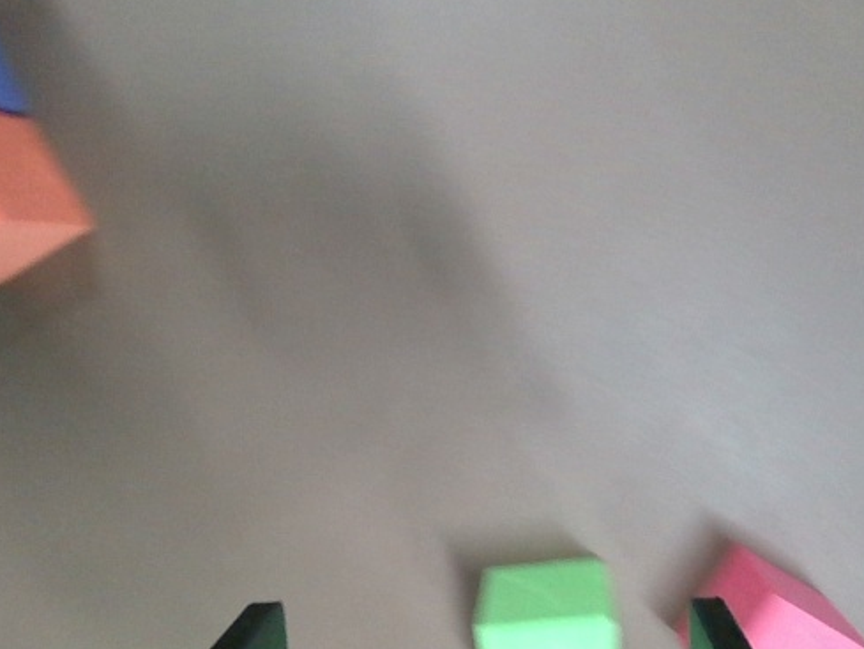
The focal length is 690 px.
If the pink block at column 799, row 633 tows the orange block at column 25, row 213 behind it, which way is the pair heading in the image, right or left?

right

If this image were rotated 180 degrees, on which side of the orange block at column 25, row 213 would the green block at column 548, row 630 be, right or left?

left

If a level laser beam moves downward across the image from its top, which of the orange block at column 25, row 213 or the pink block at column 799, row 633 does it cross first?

the orange block

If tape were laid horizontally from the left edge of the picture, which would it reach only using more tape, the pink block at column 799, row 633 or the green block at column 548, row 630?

the pink block

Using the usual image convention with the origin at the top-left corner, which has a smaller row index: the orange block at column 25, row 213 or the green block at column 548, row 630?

the orange block

